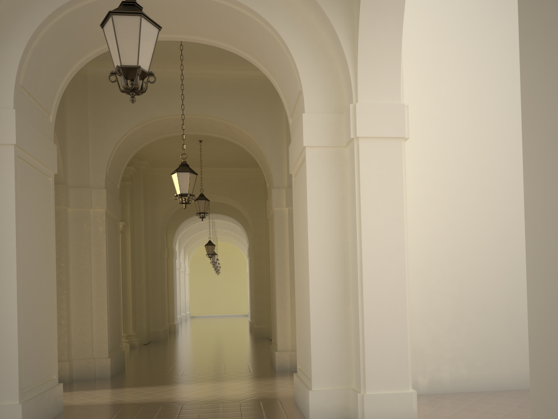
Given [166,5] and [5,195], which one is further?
[166,5]

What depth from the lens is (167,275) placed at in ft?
76.3

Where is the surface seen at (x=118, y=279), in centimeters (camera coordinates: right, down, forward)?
(-377, 164, 1157)

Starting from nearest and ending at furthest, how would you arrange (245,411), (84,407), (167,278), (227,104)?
(245,411), (84,407), (227,104), (167,278)

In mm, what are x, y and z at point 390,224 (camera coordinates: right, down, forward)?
(1381, 184, 6181)

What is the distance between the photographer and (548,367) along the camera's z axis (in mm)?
2402

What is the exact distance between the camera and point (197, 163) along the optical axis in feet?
61.9

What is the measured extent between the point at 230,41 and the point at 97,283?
5671 millimetres

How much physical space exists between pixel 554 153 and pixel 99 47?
710cm

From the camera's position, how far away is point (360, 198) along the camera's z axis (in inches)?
245

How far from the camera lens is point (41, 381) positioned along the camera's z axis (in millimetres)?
6543

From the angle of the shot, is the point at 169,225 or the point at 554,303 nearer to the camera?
the point at 554,303

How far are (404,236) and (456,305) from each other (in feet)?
8.26

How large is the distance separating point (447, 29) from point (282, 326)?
638 centimetres

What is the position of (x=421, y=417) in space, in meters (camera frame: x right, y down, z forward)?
(1.88, 2.71, 6.19)

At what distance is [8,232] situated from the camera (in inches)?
239

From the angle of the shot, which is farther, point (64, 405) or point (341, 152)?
point (64, 405)

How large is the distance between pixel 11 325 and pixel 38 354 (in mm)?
785

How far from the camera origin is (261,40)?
744 cm

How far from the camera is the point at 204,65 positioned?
11.2m

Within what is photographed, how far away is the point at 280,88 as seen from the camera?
802cm

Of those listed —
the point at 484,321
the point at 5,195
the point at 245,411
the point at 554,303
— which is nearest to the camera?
the point at 554,303

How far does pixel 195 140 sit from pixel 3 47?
9.74 meters
